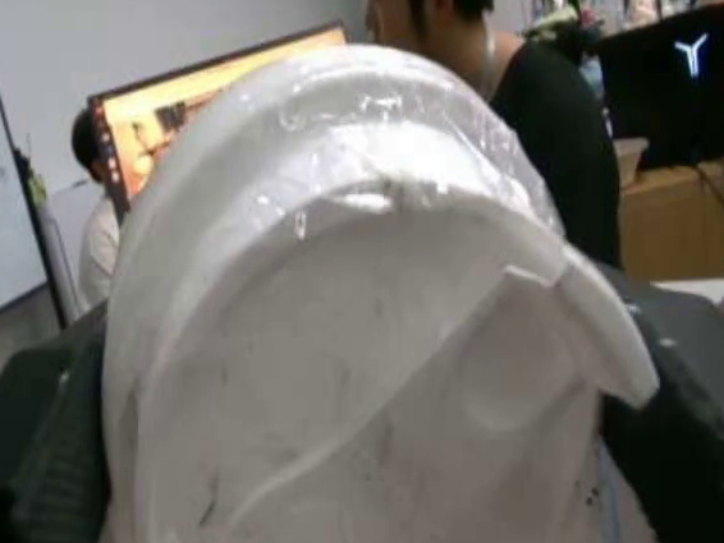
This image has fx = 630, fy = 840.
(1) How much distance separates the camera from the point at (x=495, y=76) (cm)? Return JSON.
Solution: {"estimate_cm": 97.3}
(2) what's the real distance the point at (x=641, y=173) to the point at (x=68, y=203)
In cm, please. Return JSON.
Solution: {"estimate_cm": 235.0}
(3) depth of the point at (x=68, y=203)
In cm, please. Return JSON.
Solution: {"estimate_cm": 269.4}
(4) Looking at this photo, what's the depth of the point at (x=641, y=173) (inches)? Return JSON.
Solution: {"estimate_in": 50.7}
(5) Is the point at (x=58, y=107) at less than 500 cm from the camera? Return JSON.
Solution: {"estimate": true}
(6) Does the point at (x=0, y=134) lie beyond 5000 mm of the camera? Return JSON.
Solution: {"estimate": false}
